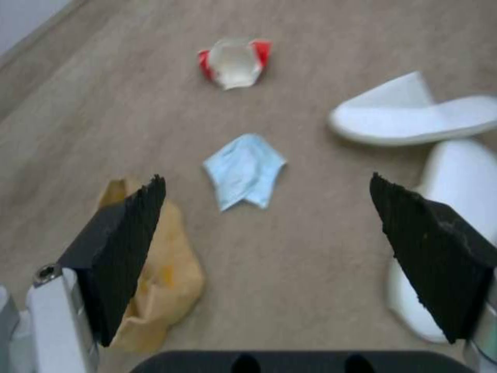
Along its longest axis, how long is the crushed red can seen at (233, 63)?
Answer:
14.2 cm
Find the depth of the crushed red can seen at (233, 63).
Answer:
52.2 cm
